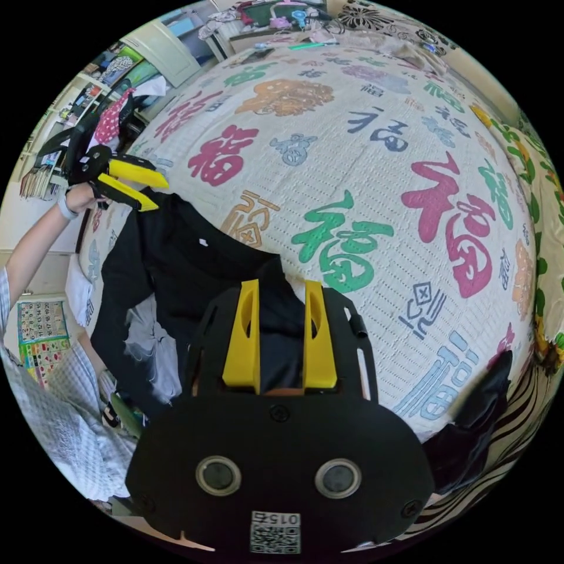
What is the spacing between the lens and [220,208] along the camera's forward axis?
0.196 metres

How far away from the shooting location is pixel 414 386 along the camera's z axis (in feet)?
0.495

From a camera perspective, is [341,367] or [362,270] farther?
[362,270]

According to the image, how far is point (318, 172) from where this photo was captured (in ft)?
0.553

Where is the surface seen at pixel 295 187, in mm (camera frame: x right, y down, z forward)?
(14, -118, 174)

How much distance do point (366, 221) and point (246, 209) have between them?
0.142 metres

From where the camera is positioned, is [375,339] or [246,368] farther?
[375,339]

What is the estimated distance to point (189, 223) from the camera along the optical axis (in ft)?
0.654

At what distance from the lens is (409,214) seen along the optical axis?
0.485 feet

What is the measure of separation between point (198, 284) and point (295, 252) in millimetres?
129

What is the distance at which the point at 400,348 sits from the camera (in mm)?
155

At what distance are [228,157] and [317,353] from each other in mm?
274

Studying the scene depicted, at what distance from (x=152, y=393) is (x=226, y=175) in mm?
446

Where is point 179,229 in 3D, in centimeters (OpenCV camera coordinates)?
(-15.1, -8.3, 20.3)

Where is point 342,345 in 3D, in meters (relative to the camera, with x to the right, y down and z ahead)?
(0.028, 0.027, 0.072)

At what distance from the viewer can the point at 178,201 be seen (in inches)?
7.81

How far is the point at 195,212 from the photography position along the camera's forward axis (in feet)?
0.664

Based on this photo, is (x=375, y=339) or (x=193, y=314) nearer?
(x=375, y=339)

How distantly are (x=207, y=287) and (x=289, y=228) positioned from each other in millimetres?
123

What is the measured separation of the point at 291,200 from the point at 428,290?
0.191m

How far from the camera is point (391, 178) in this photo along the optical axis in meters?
0.150
